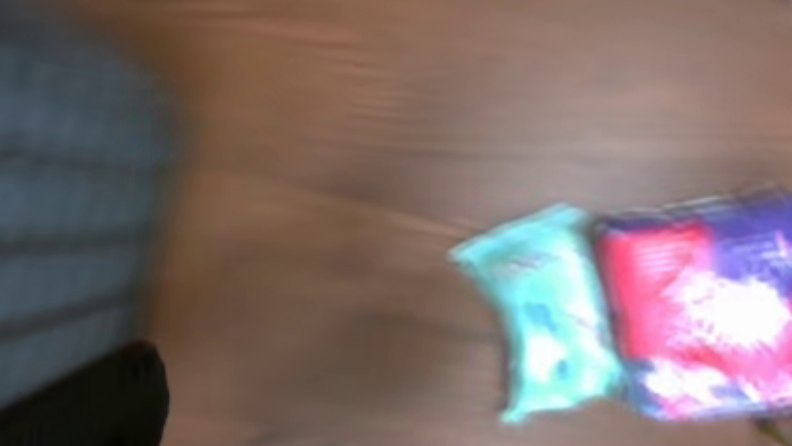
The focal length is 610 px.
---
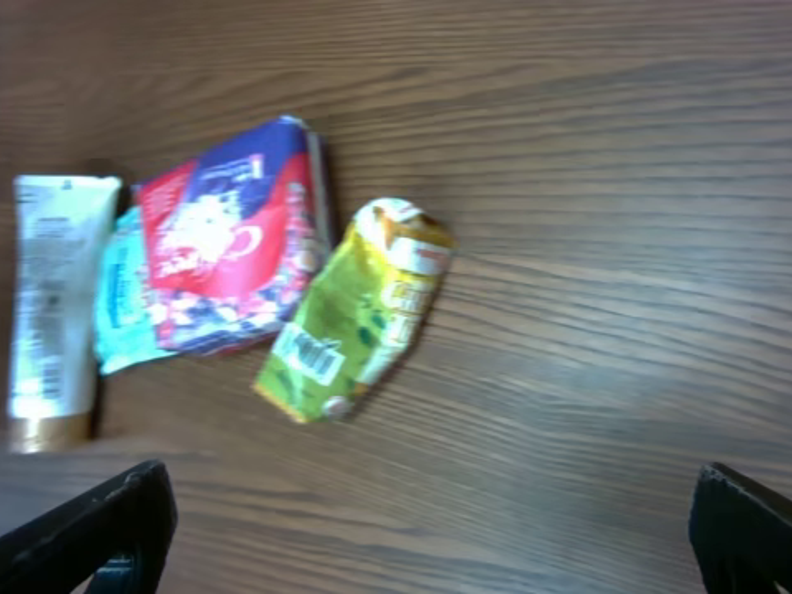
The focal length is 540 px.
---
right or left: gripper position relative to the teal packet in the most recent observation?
right

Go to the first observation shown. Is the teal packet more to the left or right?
right

